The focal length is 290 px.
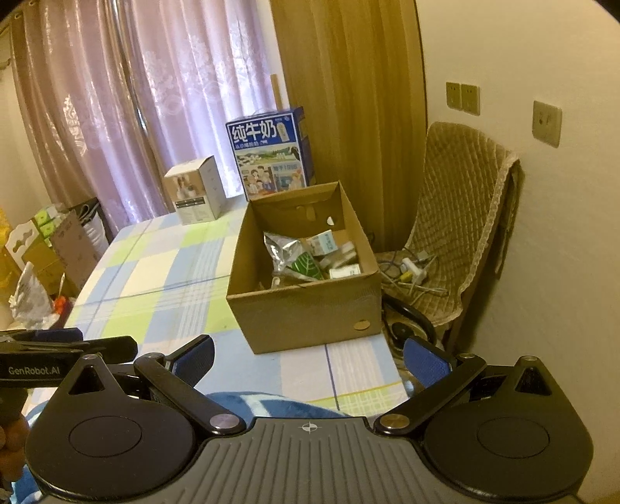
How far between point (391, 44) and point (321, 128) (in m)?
0.41

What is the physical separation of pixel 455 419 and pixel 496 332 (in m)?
0.98

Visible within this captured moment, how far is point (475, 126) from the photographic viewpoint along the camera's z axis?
67.3cm

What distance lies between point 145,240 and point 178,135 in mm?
1008

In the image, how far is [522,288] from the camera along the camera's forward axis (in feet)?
2.15

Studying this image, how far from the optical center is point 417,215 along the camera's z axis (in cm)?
106.5

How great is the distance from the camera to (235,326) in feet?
1.70

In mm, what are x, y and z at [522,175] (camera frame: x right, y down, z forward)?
(536, -235, 558)

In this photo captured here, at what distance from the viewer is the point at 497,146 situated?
0.57 m

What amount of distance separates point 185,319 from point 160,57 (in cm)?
160.5

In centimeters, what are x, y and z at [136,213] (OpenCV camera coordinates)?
(-117.4, -38.1, 171.9)

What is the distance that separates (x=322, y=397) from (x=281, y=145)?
26.67 inches

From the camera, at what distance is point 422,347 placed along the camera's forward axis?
0.11m

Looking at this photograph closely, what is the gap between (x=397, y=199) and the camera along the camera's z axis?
1113 mm

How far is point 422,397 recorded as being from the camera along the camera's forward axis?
0.07 metres

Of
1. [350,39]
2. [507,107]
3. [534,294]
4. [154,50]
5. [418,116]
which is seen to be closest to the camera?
[507,107]

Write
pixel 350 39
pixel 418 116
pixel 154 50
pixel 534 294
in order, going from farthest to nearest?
pixel 154 50, pixel 418 116, pixel 350 39, pixel 534 294

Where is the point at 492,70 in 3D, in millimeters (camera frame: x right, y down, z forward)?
(475, -513, 507)

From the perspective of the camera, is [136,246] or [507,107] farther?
[136,246]

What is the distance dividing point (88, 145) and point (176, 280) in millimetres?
1584

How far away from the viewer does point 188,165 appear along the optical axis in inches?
31.83

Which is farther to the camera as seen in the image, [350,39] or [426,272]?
[426,272]

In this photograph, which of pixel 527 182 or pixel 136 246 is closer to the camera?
pixel 527 182
